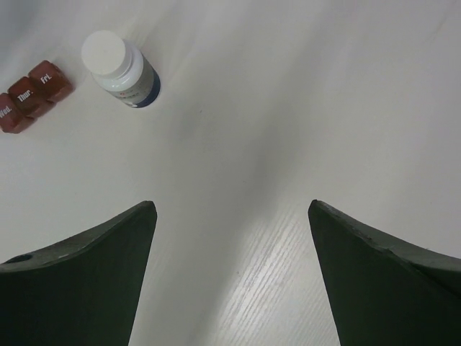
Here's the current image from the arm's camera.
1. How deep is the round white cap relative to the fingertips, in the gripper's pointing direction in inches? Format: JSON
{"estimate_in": 5.7}
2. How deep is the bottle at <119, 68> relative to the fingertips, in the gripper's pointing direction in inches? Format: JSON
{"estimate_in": 5.4}
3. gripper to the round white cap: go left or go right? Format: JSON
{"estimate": "left"}
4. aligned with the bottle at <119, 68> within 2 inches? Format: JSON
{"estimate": false}
